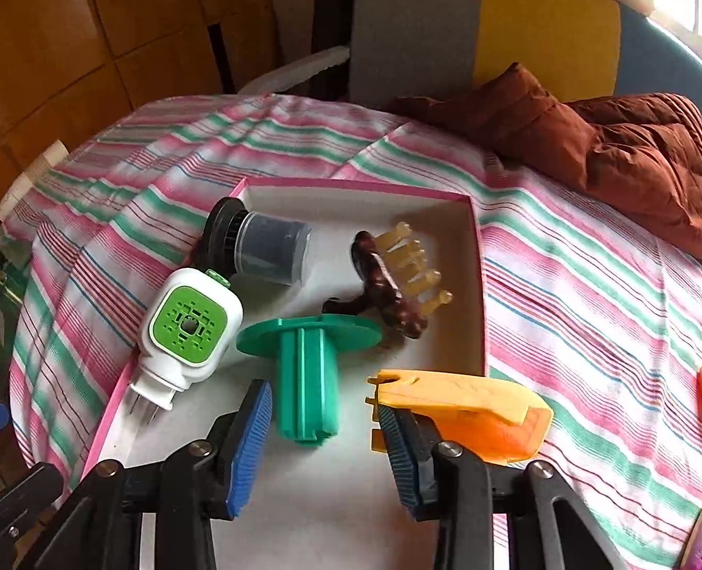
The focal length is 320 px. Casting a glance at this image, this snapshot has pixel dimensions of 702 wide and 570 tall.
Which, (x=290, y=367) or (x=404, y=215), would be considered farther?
(x=404, y=215)

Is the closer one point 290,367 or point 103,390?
point 290,367

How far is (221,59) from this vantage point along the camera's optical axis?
85.9 cm

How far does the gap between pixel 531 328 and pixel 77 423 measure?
0.32 meters

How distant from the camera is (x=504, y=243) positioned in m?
0.23

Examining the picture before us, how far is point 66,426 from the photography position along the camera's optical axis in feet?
0.47

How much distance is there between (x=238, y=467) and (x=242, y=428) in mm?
15

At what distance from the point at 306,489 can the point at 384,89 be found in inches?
38.42

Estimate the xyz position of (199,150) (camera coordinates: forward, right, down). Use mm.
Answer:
(347, -188, -174)

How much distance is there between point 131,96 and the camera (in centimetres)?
66.6

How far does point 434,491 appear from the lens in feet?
0.21

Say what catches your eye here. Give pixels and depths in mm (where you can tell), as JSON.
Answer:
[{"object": "pink-rimmed white tray", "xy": [331, 512], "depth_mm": 127}, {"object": "rust-brown jacket", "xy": [618, 146]}]

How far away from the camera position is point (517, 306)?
0.20 meters

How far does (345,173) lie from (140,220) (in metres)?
0.22

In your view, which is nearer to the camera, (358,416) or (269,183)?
(358,416)

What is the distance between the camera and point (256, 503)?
12.8 cm

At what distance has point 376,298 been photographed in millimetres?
151

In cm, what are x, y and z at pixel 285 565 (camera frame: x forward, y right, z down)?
(10.8, -2.8, 13.5)
